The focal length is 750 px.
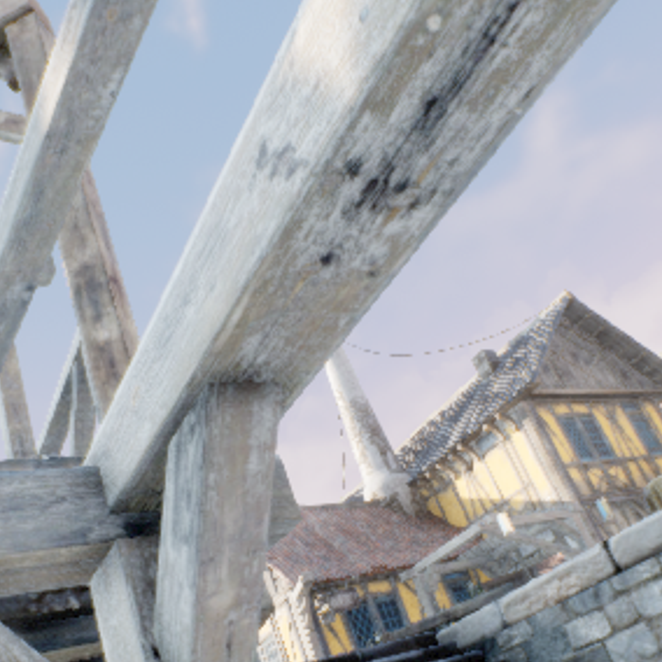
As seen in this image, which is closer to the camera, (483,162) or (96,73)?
(96,73)

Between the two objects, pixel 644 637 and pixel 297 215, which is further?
pixel 644 637

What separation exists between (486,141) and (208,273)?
0.47 metres

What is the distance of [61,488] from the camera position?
160 cm

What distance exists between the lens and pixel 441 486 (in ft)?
69.7

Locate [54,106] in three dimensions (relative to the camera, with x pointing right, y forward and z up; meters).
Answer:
(-0.34, 0.95, 0.27)

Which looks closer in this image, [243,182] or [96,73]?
[96,73]

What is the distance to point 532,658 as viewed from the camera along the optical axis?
675cm

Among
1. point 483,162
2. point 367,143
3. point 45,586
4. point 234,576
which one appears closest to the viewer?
point 367,143

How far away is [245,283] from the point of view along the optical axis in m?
1.14

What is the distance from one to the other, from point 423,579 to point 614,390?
7.96m

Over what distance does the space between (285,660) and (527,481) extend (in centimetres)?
760

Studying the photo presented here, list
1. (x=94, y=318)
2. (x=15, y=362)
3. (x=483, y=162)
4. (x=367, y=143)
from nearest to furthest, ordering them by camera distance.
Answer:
(x=367, y=143)
(x=483, y=162)
(x=15, y=362)
(x=94, y=318)

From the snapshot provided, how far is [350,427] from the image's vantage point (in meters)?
23.3

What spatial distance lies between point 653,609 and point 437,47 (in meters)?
6.09

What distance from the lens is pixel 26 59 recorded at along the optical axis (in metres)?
3.91

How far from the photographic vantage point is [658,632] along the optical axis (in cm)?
580

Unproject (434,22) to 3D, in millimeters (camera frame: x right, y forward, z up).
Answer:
(110, 890, 326)

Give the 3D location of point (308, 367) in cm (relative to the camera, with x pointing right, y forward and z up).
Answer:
(-4, 139, -8)

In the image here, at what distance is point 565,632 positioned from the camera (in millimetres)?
6488

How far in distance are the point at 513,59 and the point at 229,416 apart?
2.38 ft

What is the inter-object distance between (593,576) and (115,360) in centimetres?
496

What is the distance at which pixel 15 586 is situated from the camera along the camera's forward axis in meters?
1.60
